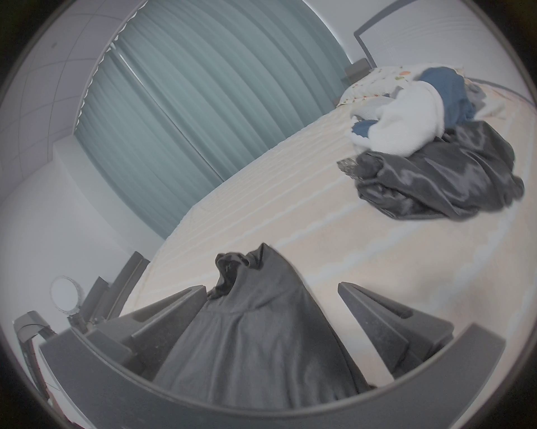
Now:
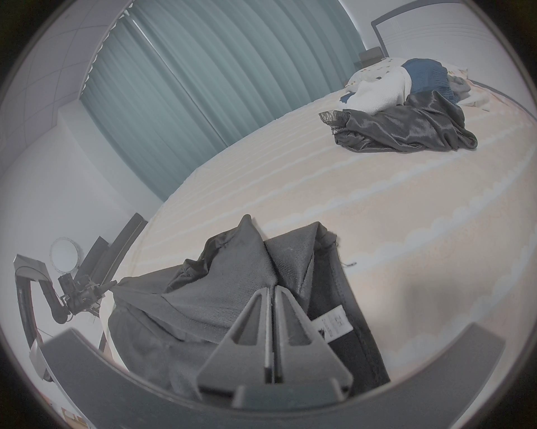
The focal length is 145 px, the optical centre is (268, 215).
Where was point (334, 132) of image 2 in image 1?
[356, 183]
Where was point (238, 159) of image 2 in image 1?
[234, 204]
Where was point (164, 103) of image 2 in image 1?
[156, 139]
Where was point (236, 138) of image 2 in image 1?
[232, 171]
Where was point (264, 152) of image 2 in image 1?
[263, 200]
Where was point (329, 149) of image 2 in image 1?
[354, 207]
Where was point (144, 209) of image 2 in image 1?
[143, 247]
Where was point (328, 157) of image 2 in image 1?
[356, 225]
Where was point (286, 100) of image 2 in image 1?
[279, 129]
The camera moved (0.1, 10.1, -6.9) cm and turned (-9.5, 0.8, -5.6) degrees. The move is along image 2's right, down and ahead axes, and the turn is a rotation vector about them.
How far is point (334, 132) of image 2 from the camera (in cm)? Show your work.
Same point in image 1: (356, 183)
Lens distortion: too large to triangulate
Depth ~ 24.6 cm
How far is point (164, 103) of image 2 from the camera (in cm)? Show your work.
Same point in image 1: (156, 139)
Lens distortion: too large to triangulate
Depth ~ 116.7 cm
